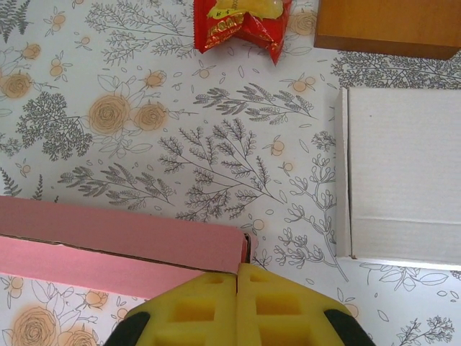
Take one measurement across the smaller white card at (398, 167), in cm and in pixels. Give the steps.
Actual size ≈ 12.7 cm
Opposite edges: (398, 89), (398, 261)
Size in pixels = 261 − 89 = 172 px
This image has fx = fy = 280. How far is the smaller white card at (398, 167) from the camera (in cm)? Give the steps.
Distance = focal length × actual size / size in pixels = 280 × 12.7 / 172 = 20.7 cm
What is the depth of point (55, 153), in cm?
26.1
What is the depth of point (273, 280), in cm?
7.9
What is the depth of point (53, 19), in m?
0.296
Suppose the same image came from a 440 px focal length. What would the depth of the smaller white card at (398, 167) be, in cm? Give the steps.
Distance = focal length × actual size / size in pixels = 440 × 12.7 / 172 = 32.5 cm
